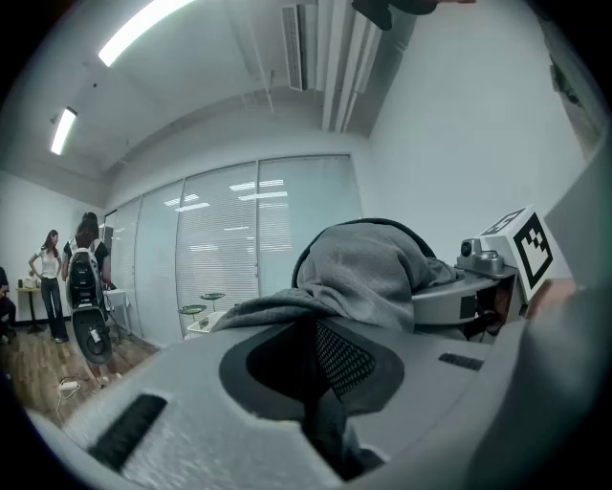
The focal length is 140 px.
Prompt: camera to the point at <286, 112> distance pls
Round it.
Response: Close to 158 cm.

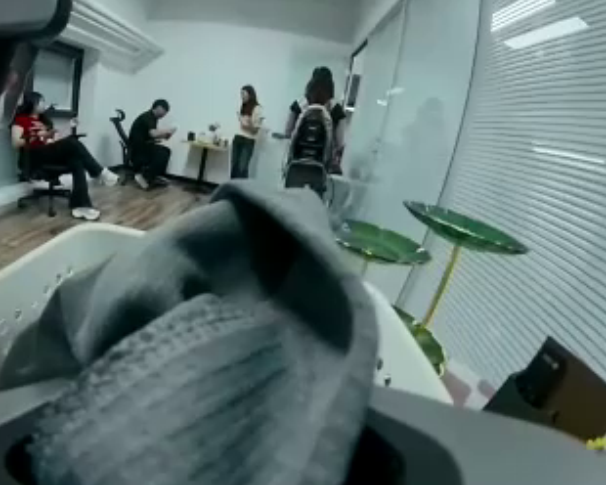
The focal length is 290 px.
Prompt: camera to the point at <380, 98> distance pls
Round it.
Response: Close to 252 cm.

